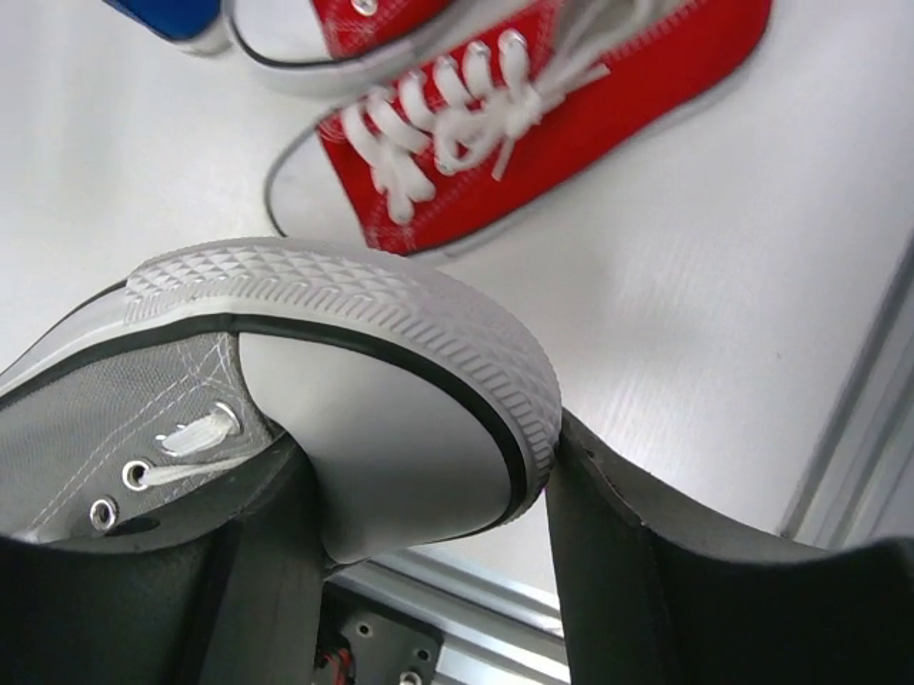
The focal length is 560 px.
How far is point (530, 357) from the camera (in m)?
0.116
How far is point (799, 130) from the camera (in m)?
0.257
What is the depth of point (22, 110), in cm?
35.5
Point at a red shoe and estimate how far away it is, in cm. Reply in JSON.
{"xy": [436, 157], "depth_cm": 25.0}
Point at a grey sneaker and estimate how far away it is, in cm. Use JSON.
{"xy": [414, 391], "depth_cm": 10.5}
